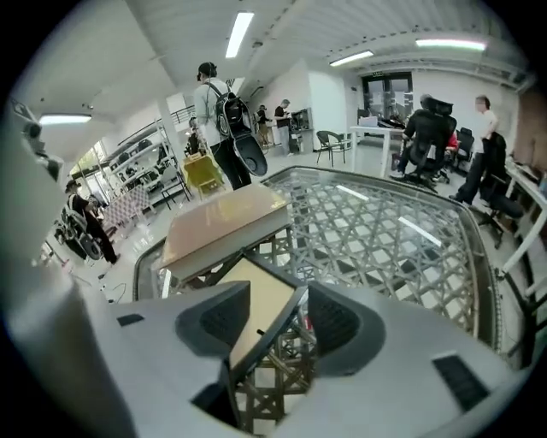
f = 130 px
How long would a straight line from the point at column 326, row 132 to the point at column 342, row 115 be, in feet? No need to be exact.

6ft

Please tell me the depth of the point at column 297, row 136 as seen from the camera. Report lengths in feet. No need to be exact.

11ft

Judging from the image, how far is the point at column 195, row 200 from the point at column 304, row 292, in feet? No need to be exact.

9ft

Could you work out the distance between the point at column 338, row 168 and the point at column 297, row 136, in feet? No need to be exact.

6ft

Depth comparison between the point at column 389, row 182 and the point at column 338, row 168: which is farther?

the point at column 338, row 168

